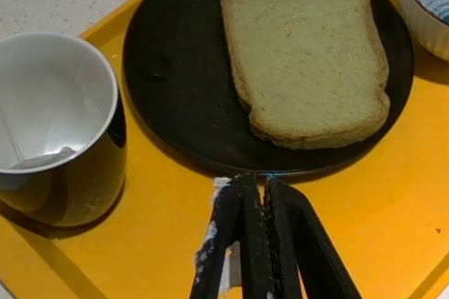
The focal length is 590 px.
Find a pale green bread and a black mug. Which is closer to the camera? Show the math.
Pale green bread: at (306, 60), depth ≈ 40.3 cm
Black mug: at (34, 119), depth ≈ 35.8 cm
Depths: 35.8 < 40.3
Closer to the camera: black mug
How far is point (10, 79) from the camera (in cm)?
33.1
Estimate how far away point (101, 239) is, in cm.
37.0
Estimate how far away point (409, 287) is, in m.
0.354
